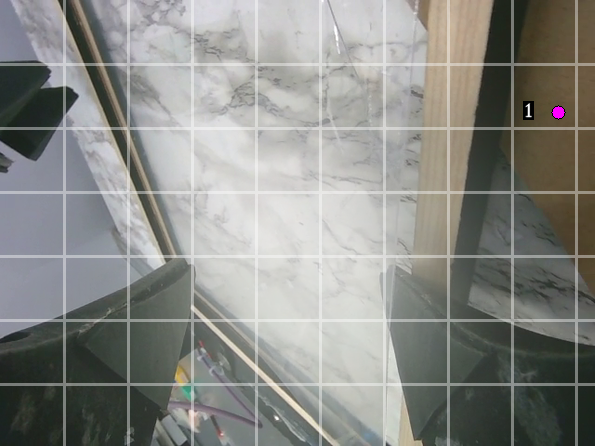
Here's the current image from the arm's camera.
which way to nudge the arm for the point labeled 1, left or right Right
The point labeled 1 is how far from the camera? 95 mm
